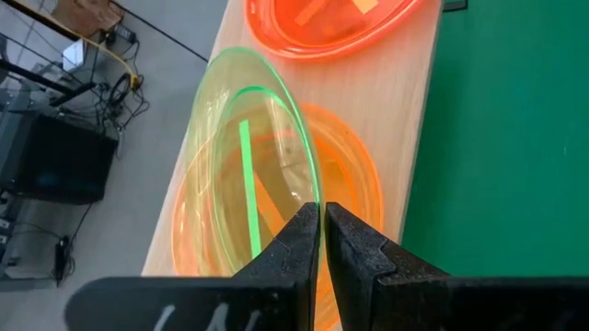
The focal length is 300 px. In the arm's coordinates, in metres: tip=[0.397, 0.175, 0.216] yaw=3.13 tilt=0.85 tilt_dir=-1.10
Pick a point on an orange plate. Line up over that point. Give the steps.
Orange plate: pixel (354, 180)
Spot straight below the gripper: (412, 260)
Gap right in the image ≈ -0.005 m
Gap up in the image ≈ 0.035 m
Image right, in the arm's axes = (cos(yaw), sin(yaw)) = (cos(3.13), sin(3.13)) = (-1.000, 0.012)
Image up, in the arm's axes = (-sin(yaw), cos(yaw)) = (-0.012, -1.000)
Move = gap right · image right + gap up · image up = -0.005 · (-1.000, 0.012) + 0.035 · (-0.012, -1.000) = (0.005, -0.035) m
Target = tip + move = (0.397, 0.175) + (0.005, -0.035) = (0.402, 0.140) m
Distance to move = √(0.005² + (-0.035)²) = 0.035 m
Lined up before moving (within 0.02 m)? 0.035 ≥ 0.02, so no
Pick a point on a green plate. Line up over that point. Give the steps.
Green plate: pixel (248, 155)
Spot straight below the gripper: (412, 260)
Gap right in the image ≈ -0.056 m
Gap up in the image ≈ 0.047 m
Image right, in the arm's axes = (cos(yaw), sin(yaw)) = (cos(3.13), sin(3.13)) = (-1.000, 0.012)
Image up, in the arm's axes = (-sin(yaw), cos(yaw)) = (-0.012, -1.000)
Move = gap right · image right + gap up · image up = -0.056 · (-1.000, 0.012) + 0.047 · (-0.012, -1.000) = (0.055, -0.048) m
Target = tip + move = (0.397, 0.175) + (0.055, -0.048) = (0.452, 0.127) m
Distance to move = √(0.055² + (-0.048)²) = 0.073 m
Lined up before moving (within 0.02 m)? 0.073 ≥ 0.02, so no
